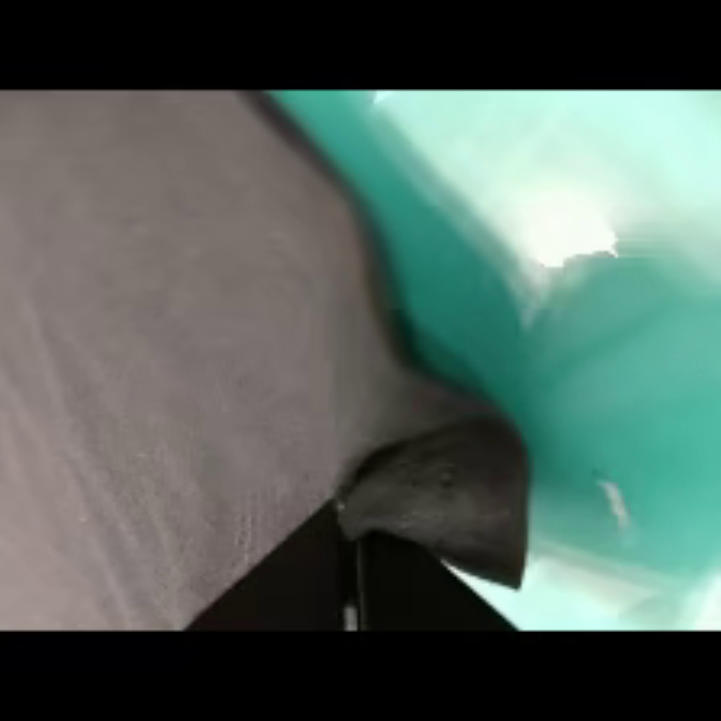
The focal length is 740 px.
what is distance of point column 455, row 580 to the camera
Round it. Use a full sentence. The distance from the camera to point column 455, row 580 is 12 cm.
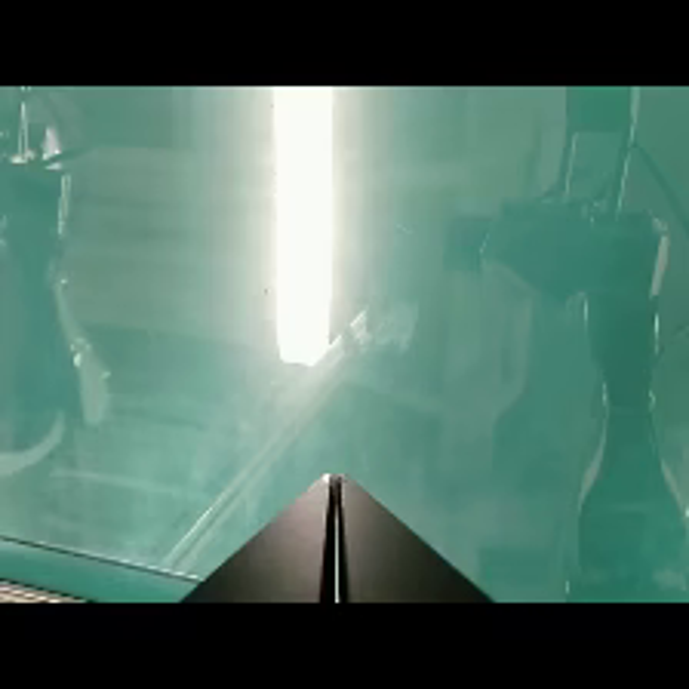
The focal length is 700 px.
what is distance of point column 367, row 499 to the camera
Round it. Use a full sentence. The distance from the camera to point column 367, row 499 is 15 cm.
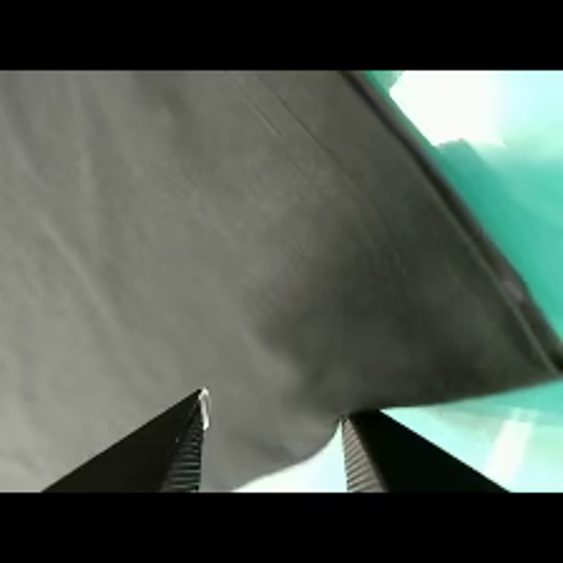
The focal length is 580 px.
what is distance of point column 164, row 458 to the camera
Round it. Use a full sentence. The distance from the camera to point column 164, row 458 is 12 cm.
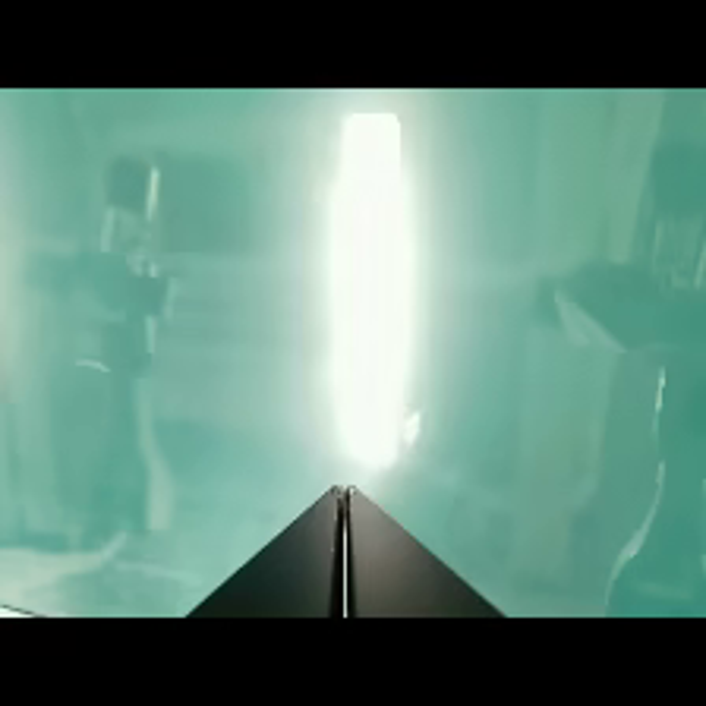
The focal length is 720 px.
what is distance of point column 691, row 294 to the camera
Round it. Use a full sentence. The distance from the camera to point column 691, row 294 is 30 cm.
